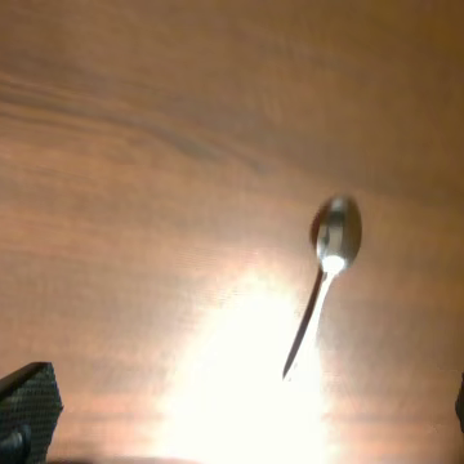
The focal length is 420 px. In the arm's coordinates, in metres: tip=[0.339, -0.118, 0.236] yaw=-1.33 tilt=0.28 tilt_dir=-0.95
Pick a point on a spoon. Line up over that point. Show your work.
Spoon: at (337, 240)
Where the gripper would land: (173, 177)
Offset right in the image ~ 0.134 m
Offset up in the image ~ -0.060 m
Image right, in the arm's axes = (cos(yaw), sin(yaw)) = (cos(-1.33), sin(-1.33)) = (0.238, -0.971)
Image up, in the arm's axes = (-sin(yaw), cos(yaw)) = (0.971, 0.238)
Move = offset right * image right + offset up * image up = 0.134 * (0.238, -0.971) + (-0.060) * (0.971, 0.238) = (-0.026, -0.144) m
Goal = tip + move = (0.339, -0.118) + (-0.026, -0.144) = (0.313, -0.262) m
Length of the move = sqrt((-0.026)**2 + (-0.144)**2) = 0.146 m
Lined up to begin with (within 0.02 m)? 0.146 >= 0.02, so no
